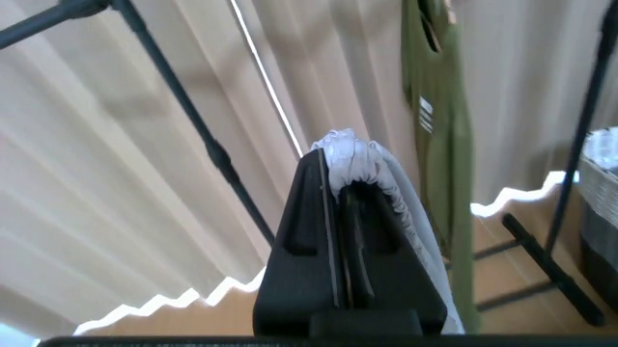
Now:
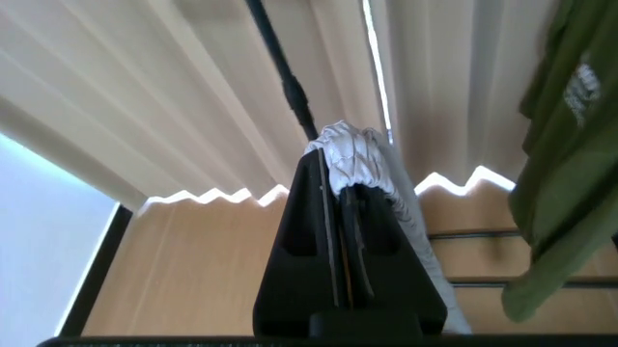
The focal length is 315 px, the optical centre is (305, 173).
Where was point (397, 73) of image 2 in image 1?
[309, 140]
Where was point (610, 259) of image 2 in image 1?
[530, 265]
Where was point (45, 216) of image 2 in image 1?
out of view
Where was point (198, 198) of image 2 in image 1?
[139, 310]
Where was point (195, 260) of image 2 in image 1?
out of view
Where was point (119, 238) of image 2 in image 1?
out of view
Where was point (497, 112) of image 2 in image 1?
[400, 160]
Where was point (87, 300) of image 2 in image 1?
out of view
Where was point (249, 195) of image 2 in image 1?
[197, 295]
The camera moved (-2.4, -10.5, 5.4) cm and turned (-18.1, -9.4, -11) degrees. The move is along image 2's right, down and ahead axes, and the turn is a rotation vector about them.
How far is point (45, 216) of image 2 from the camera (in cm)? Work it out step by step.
In image 1: out of view, so can't triangulate
Estimated depth ≈ 132.4 cm
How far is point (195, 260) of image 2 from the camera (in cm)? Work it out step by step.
In image 1: out of view, so can't triangulate
Estimated depth ≈ 140.9 cm
